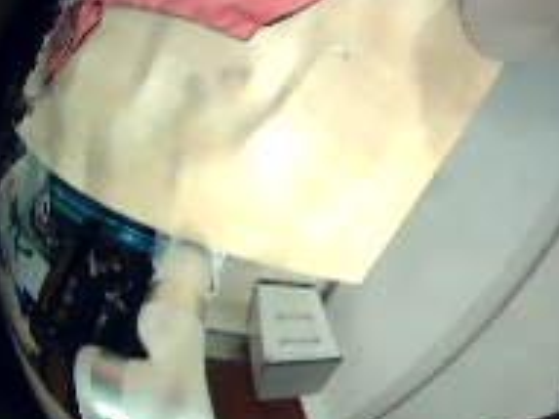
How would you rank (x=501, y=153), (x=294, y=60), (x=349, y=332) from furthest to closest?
1. (x=349, y=332)
2. (x=501, y=153)
3. (x=294, y=60)

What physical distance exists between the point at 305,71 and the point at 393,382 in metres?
1.12

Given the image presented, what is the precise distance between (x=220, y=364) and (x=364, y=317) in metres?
1.04

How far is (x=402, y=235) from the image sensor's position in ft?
2.90

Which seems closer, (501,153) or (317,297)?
(501,153)

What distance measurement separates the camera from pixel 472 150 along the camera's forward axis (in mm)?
612

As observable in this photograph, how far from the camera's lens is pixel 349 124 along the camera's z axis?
30.0cm

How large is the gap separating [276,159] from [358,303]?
1018 millimetres

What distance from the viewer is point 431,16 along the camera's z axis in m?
0.21

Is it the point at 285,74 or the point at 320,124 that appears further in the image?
the point at 320,124

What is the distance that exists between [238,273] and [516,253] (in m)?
1.34

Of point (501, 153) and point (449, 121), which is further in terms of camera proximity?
point (501, 153)

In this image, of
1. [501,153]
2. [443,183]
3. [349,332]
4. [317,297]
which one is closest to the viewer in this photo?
[501,153]

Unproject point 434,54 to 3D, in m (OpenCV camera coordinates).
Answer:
(0.214, -0.256, 0.239)

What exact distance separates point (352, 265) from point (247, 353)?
5.118 ft

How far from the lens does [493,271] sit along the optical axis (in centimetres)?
45.5

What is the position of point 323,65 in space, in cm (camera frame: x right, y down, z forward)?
(4.2, -19.1, 26.3)

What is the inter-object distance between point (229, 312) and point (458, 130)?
1585 millimetres

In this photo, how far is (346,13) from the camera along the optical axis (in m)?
0.23

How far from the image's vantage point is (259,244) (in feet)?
1.28

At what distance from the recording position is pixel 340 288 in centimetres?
124.7

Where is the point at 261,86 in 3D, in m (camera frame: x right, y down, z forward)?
(-0.034, -0.156, 0.278)

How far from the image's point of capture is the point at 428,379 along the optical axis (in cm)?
57.5
